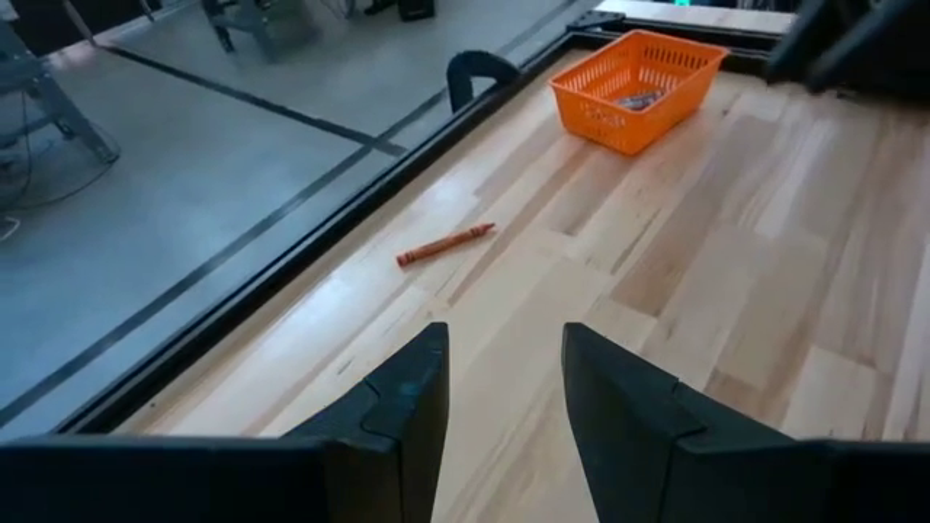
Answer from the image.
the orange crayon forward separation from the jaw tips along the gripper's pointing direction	29 centimetres
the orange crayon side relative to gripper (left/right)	left
